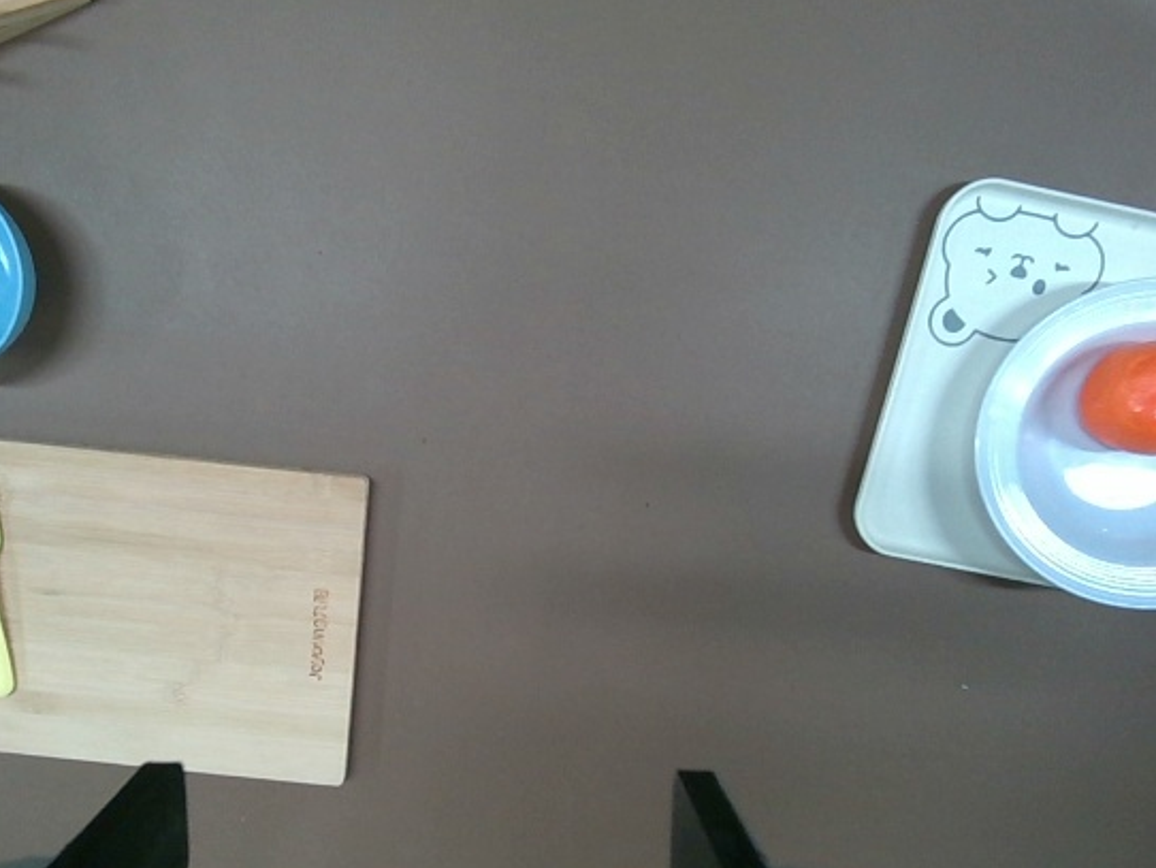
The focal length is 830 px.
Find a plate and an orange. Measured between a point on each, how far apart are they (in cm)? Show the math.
Plate: at (1069, 500), depth ≈ 60.3 cm
Orange: at (1118, 399), depth ≈ 53.8 cm
Offset in the image plane ≈ 6.7 cm
Depth offset = 60.3 - 53.8 = 6.5 cm
Total distance = √(offset in the image plane² + depth offset²) = √(6.7² + 6.5²) = 9.3 cm
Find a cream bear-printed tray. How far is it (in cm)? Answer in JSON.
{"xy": [1018, 250], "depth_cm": 57.0}
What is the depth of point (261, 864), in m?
0.654
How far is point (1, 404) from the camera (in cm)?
58.4
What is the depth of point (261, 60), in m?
0.544
